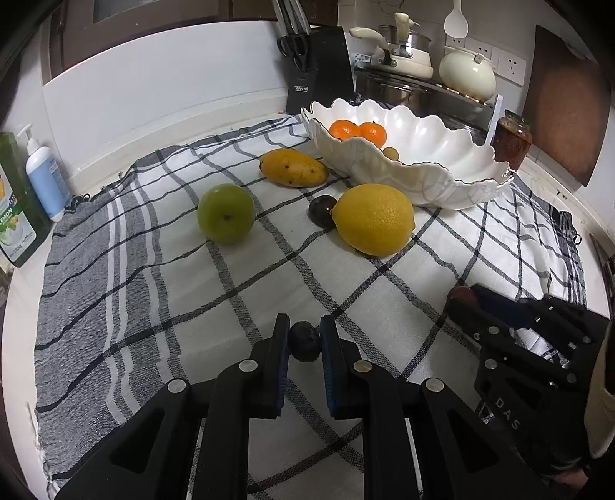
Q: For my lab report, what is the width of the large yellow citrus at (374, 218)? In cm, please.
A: ~6.0 centimeters.
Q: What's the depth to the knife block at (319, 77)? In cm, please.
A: ~38.2 centimeters.
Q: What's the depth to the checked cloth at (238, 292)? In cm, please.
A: ~16.1 centimeters.
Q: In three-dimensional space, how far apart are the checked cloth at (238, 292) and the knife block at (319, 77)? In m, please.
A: ~0.466 meters.
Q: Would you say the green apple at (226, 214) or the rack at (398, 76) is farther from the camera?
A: The rack.
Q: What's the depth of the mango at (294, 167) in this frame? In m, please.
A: ~0.229 meters.
